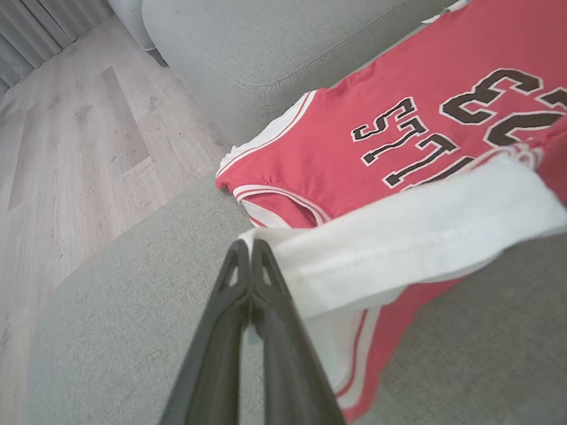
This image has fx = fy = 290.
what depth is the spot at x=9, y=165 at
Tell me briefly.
142.5 centimetres, roughly.

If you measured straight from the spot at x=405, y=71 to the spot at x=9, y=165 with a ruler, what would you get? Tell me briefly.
Around 199.8 centimetres, point to point.

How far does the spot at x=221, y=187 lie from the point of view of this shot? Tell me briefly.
Approximately 30.6 centimetres.

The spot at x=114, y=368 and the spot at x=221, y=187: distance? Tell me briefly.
Around 19.7 centimetres.

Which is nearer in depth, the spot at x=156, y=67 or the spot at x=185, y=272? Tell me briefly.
The spot at x=185, y=272.

